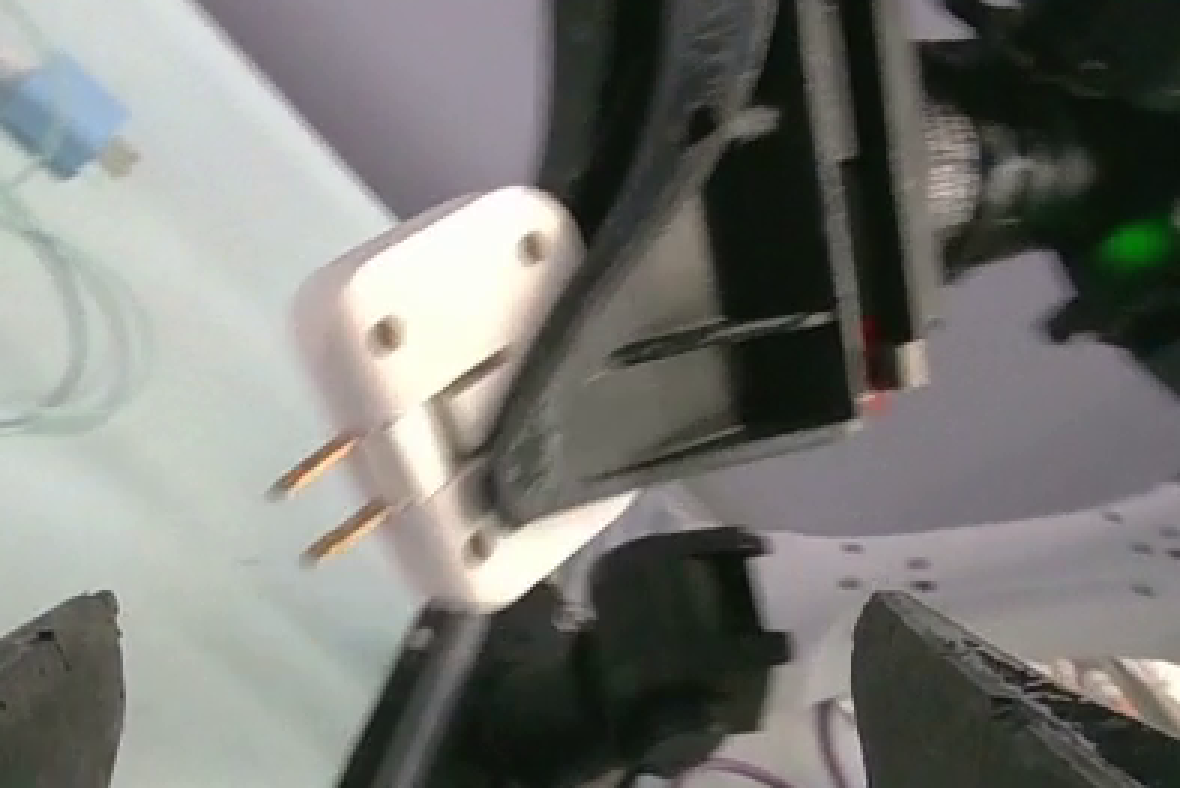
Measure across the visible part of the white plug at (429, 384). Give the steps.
True size ≈ 6.7 cm
Edges: (398, 225), (474, 607)
Size in pixels = sqrt((474 - 398)^2 + (607 - 225)^2) = 389 px
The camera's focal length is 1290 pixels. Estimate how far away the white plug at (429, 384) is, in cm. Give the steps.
Distance = focal length * true size / size in pixels = 1290 * 6.7 / 389 = 22.2 cm
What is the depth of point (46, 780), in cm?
12.0
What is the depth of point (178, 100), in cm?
66.8
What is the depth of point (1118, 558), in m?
0.503
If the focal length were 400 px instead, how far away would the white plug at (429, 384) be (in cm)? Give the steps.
Distance = focal length * true size / size in pixels = 400 * 6.7 / 389 = 6.9 cm
